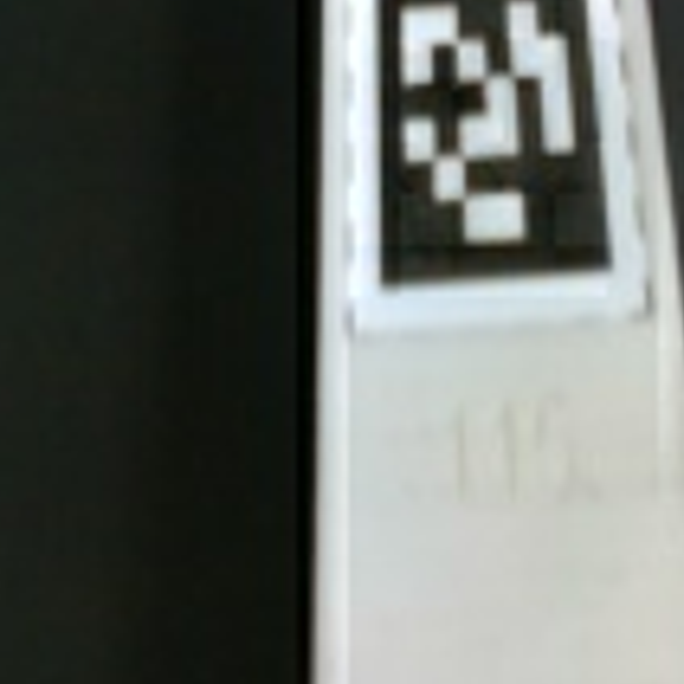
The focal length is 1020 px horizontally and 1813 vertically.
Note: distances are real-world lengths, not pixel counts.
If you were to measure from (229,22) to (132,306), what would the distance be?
0.03m

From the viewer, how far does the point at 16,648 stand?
111mm

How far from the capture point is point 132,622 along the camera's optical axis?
0.365 feet

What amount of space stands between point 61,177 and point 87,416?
2.0 cm

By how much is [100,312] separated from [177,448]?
0.01 meters

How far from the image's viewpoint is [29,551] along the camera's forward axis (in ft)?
0.37

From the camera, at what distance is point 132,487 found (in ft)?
0.38

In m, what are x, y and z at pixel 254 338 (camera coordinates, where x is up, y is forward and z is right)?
(0.000, 0.121, -0.010)

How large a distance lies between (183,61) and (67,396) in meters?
0.03

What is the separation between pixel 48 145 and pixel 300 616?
0.05 metres

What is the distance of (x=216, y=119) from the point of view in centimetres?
13.1

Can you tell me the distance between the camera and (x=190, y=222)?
12.6 centimetres

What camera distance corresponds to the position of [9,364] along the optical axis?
12.1 cm

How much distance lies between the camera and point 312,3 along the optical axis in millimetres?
136

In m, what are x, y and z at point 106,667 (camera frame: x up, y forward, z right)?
(-0.019, 0.110, -0.024)

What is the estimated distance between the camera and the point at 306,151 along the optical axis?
0.424ft

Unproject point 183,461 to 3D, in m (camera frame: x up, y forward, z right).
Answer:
(-0.007, 0.117, -0.017)
